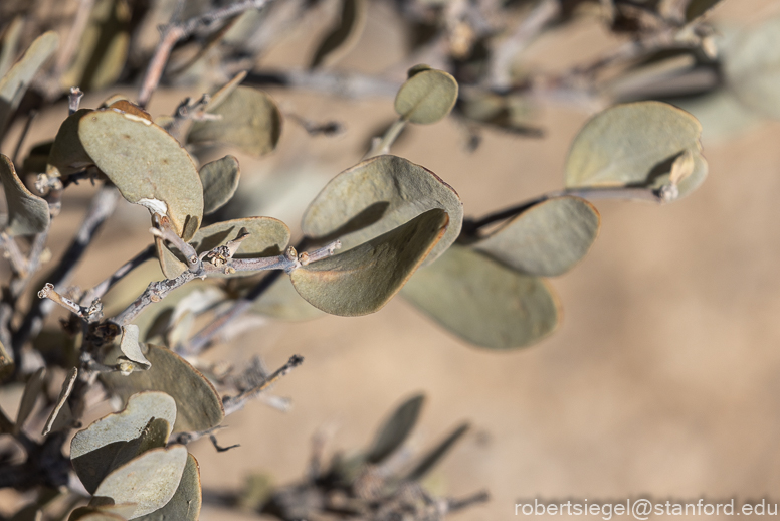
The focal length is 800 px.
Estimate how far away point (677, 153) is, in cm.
16.1
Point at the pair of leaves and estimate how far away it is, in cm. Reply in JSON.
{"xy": [375, 233], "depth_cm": 14.6}
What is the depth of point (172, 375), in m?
0.138
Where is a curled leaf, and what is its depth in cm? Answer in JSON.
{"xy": [381, 203], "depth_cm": 14.4}
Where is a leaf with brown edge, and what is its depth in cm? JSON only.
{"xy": [371, 269], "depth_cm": 13.2}
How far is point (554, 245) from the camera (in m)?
0.158
